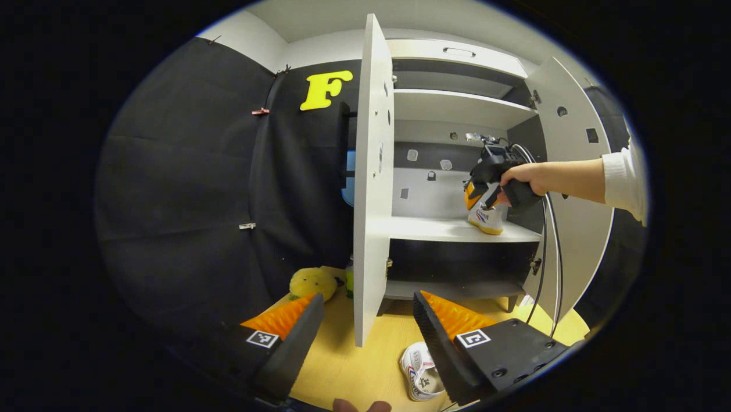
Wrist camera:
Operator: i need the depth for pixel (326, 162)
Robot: roughly 0.886 m
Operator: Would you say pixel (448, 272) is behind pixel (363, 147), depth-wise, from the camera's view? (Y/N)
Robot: Y
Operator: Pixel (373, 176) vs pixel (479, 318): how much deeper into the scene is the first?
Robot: roughly 0.156 m
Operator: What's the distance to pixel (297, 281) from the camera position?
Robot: roughly 0.560 m
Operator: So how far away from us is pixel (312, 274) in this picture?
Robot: roughly 0.602 m
